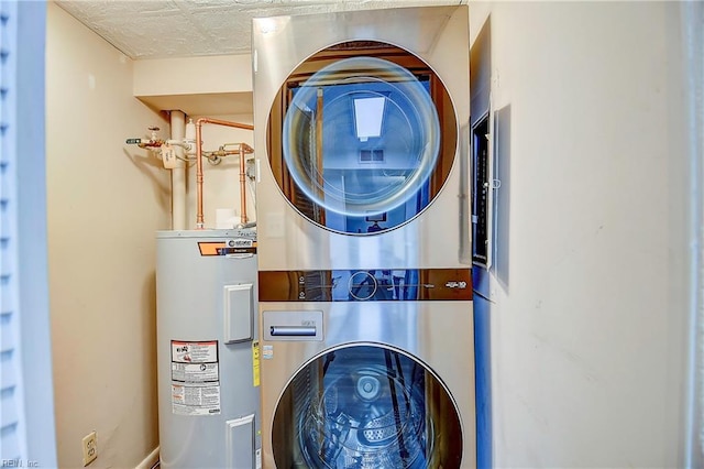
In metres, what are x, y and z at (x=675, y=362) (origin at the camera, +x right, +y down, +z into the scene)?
(0.38, 0.15, 0.38)

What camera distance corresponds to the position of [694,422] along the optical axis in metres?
0.37

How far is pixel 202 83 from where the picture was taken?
5.38 feet

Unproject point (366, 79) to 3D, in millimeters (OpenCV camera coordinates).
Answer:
(45, -465, 979)

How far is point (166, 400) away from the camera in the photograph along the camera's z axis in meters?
1.38

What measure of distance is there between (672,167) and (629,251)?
12 centimetres

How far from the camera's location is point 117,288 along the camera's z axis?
1.50m

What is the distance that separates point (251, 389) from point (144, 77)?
160cm

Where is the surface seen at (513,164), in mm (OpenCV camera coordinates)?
(398, -172, 803)

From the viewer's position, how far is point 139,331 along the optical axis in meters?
1.62

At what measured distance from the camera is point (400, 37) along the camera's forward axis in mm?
955

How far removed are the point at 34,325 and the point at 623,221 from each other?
31.6 inches

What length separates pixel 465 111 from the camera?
936 mm

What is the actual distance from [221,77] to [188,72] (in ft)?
0.56

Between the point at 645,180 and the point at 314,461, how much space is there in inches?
42.9

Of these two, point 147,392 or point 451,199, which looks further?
point 147,392

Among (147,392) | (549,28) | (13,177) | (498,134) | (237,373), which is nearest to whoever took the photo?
(13,177)

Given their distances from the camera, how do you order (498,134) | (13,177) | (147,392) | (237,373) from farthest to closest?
(147,392) → (237,373) → (498,134) → (13,177)

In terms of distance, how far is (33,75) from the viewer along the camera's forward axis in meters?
0.42

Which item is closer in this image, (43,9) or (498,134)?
(43,9)

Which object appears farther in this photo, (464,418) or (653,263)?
(464,418)

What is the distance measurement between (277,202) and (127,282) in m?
1.08

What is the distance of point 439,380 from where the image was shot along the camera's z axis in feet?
3.08
